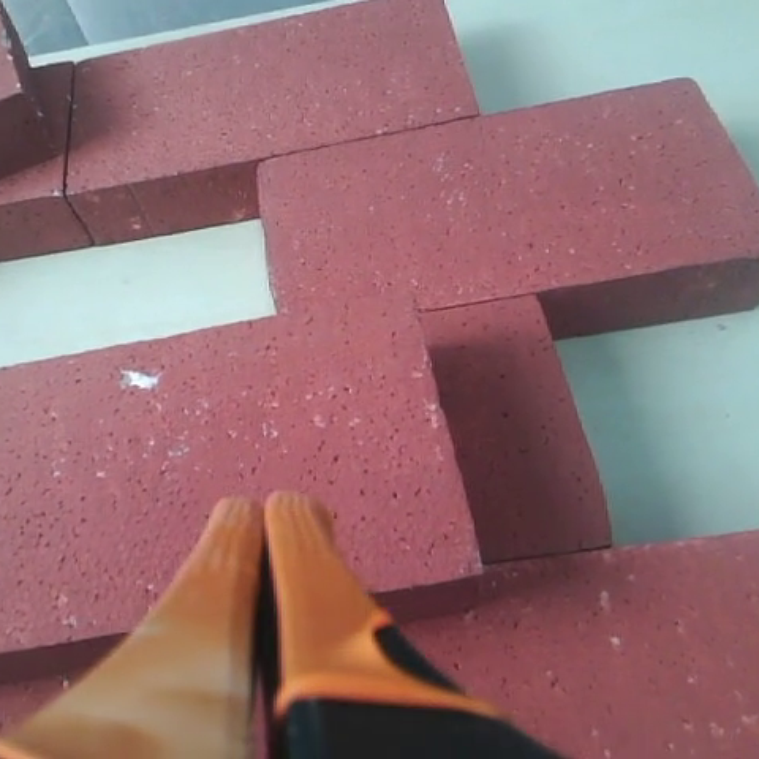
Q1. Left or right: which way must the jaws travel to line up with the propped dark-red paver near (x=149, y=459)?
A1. left

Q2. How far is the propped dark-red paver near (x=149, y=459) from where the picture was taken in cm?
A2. 29.7

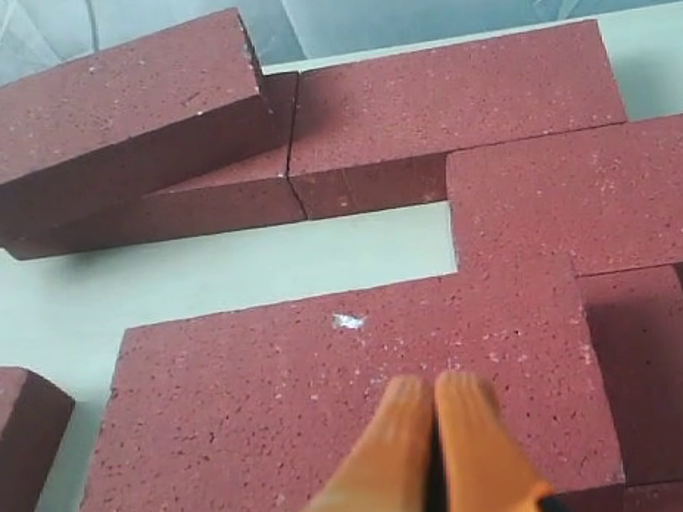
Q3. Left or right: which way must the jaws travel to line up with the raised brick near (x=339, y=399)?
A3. left

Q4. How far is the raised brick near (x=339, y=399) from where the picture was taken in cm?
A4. 33.6

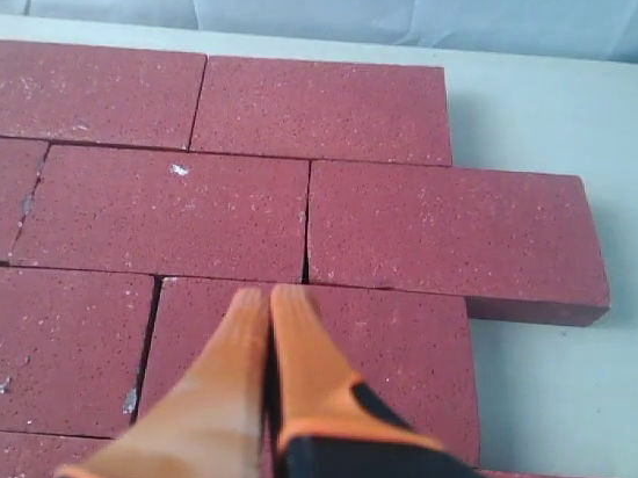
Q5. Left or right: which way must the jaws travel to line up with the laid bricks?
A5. left

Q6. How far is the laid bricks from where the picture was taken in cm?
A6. 49.1

